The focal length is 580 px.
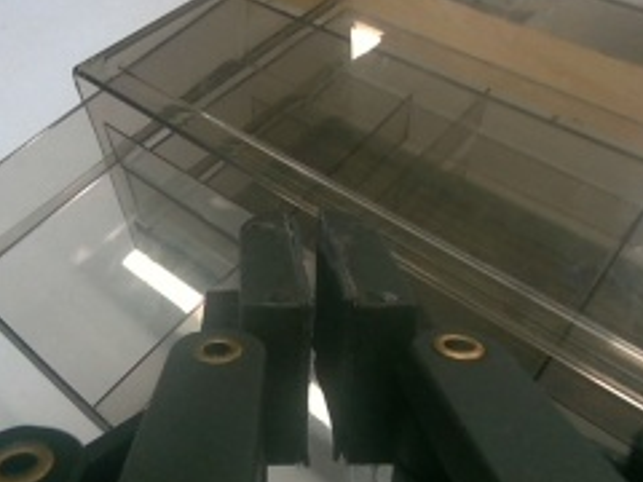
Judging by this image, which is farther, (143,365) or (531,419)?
(143,365)

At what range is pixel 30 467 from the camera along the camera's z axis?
0.186 feet

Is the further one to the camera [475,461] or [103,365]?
[103,365]

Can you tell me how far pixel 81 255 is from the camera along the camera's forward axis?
259 mm

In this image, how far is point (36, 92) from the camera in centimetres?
33.5

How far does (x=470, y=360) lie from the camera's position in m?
0.073

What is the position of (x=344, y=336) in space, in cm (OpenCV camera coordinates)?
(0.3, 1.3, 8.0)

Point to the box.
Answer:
[502,170]

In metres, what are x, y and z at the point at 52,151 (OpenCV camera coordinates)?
(-0.082, -0.027, 0.171)

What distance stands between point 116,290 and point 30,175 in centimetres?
9.0

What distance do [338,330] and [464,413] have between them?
0.025m

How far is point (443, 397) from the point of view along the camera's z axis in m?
0.066

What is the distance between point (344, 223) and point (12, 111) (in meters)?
0.298

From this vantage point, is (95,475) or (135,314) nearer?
(95,475)

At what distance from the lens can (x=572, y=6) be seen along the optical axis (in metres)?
0.212

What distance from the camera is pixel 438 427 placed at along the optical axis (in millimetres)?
66

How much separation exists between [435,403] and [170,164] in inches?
4.96

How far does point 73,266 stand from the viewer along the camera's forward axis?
0.836ft
